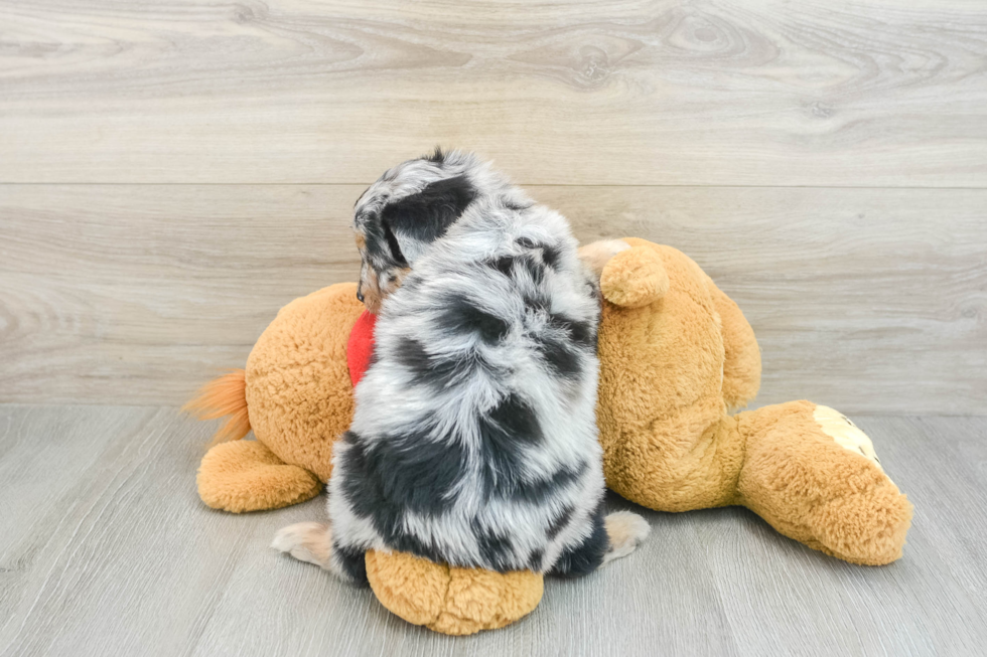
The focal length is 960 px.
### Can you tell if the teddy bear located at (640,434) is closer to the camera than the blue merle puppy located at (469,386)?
No.

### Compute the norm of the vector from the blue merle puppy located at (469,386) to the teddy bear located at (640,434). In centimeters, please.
~15.7 cm.

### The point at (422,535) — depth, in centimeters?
~54.6 cm.

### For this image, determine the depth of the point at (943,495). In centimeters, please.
~71.3 cm.

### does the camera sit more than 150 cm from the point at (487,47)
No.

